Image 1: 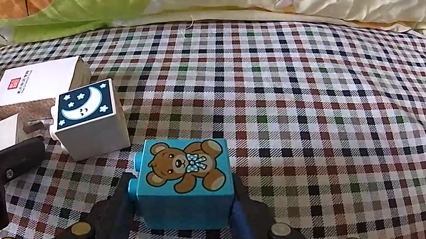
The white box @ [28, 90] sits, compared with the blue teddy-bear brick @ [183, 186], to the left in the photo.
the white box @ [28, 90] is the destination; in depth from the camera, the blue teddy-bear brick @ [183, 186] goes farther
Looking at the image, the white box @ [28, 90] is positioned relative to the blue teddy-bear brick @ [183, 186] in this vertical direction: up.
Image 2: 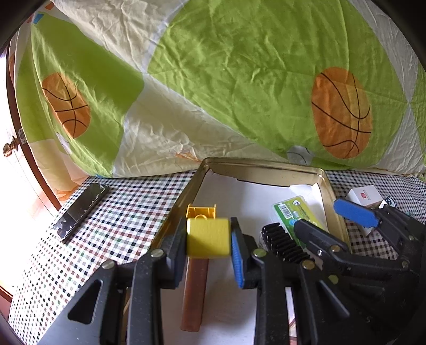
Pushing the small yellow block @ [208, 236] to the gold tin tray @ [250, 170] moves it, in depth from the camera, farther
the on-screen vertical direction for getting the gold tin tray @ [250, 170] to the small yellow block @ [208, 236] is down
